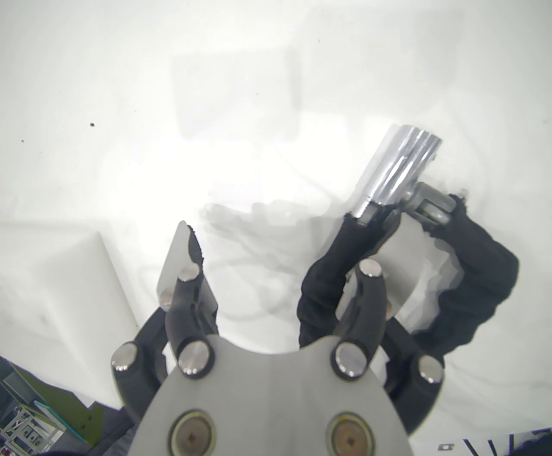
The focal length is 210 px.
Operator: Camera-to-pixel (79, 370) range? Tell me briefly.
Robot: Approximately 15.1 cm.
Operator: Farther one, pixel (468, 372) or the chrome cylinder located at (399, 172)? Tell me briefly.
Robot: Pixel (468, 372) is the more distant one.
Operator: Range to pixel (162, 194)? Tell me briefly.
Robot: Roughly 12.6 cm.
